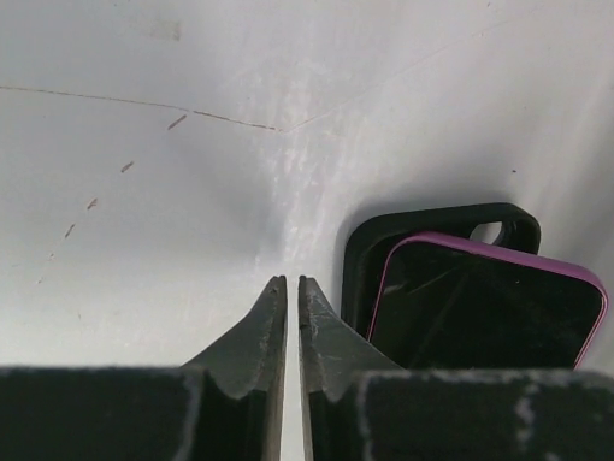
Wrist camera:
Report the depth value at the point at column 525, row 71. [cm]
15.7 centimetres
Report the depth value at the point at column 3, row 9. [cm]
10.6 centimetres
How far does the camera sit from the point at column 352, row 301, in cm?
17.1 centimetres
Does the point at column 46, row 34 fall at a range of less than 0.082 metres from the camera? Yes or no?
no
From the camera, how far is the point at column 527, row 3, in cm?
14.5 centimetres
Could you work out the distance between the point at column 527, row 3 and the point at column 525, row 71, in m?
0.021 metres
